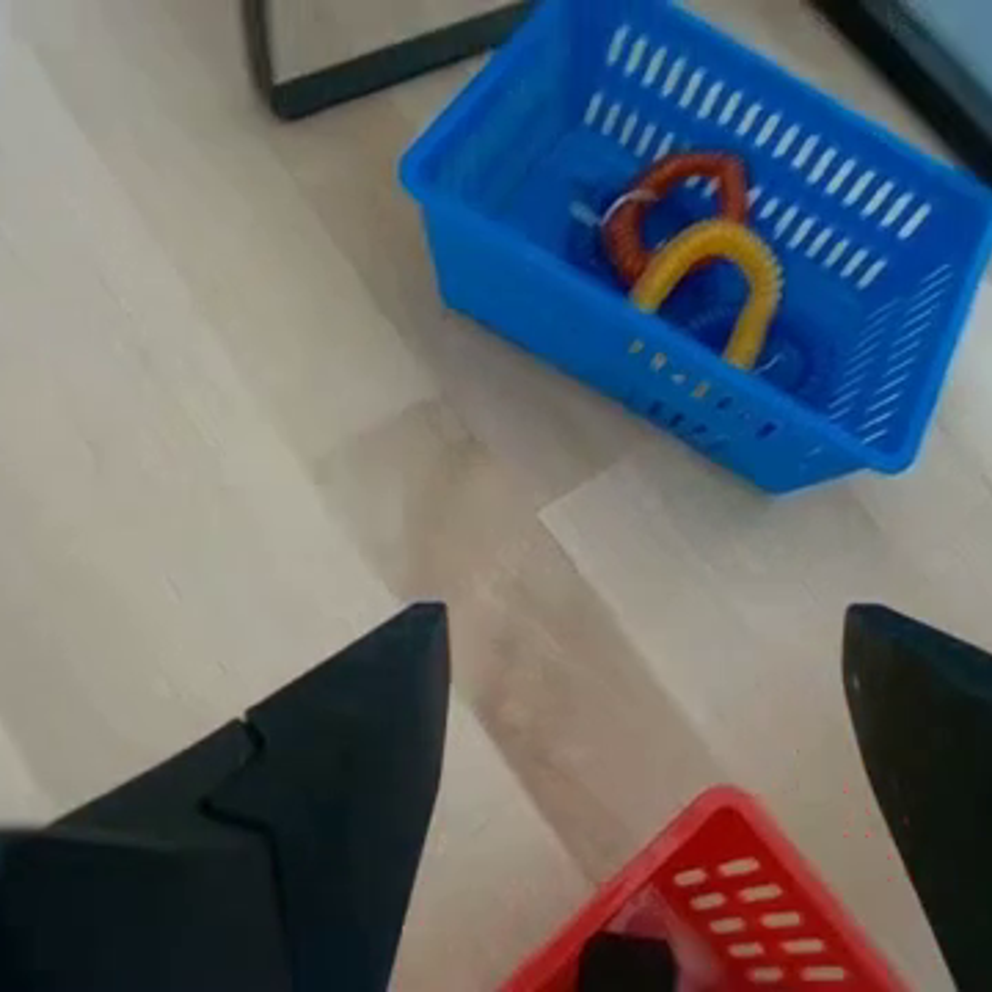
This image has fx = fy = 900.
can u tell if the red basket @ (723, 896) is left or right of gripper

right

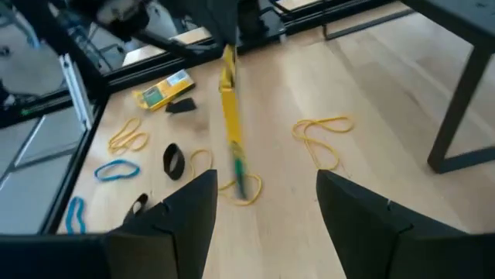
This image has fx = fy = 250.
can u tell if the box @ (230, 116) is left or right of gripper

left

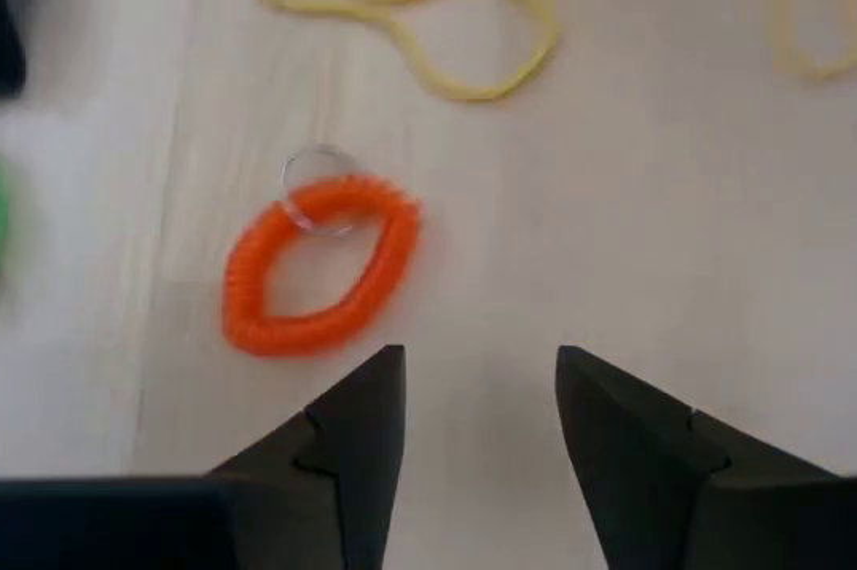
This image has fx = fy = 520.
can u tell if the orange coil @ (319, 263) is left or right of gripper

left

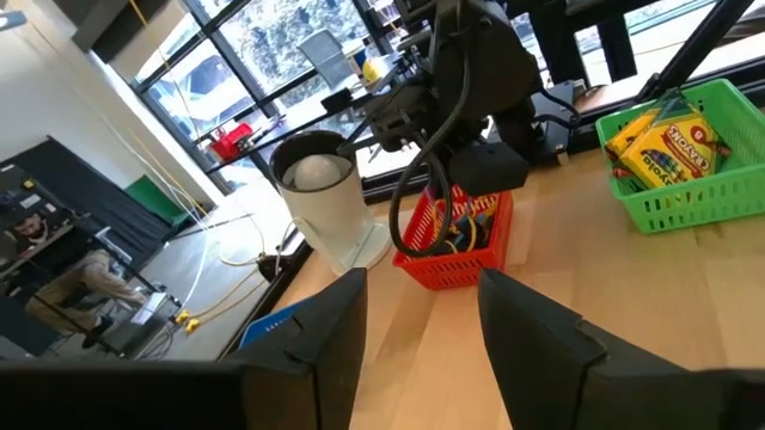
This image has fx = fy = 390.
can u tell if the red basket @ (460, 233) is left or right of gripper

right

